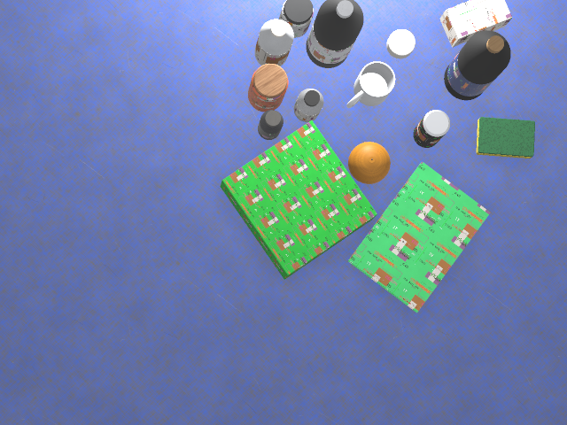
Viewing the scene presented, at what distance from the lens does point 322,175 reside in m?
3.407

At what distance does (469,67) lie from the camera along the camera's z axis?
10.863 ft

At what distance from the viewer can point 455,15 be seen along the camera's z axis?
11.419ft

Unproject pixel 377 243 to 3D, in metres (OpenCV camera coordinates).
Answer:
(0.186, 0.060, 3.468)

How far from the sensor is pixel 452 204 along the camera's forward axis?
349.0cm

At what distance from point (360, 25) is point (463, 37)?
0.288m

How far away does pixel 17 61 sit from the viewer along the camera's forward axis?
136.86 inches

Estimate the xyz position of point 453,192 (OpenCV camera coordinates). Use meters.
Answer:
(0.337, -0.040, 3.493)

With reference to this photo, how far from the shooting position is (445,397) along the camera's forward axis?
11.327ft

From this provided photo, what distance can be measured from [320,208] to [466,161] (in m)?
0.333

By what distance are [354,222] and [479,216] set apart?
26.8 centimetres

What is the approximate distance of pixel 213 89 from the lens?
3.499 meters

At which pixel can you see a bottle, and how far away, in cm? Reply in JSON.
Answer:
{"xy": [270, 125], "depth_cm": 338.4}

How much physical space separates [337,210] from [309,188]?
68 millimetres

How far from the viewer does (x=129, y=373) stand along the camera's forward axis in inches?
134.27

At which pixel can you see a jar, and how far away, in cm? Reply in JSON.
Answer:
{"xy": [267, 88], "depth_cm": 336.0}
